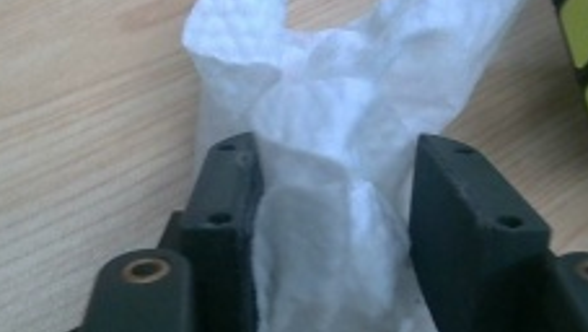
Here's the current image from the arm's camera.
The spot at column 161, row 47 or the spot at column 356, row 328, farther from camera?
The spot at column 161, row 47.
The crumpled tissue at column 348, row 112 or the spot at column 524, row 242, farther from camera?
The crumpled tissue at column 348, row 112.
The spot at column 532, row 278 or the spot at column 358, row 35, farther from camera?
The spot at column 358, row 35.
Estimate, in the real 3D scene, the distance from the spot at column 358, row 35 to the crumpled tissue at column 348, row 112. Measure in m. Roughly is fine.
0.02 m.
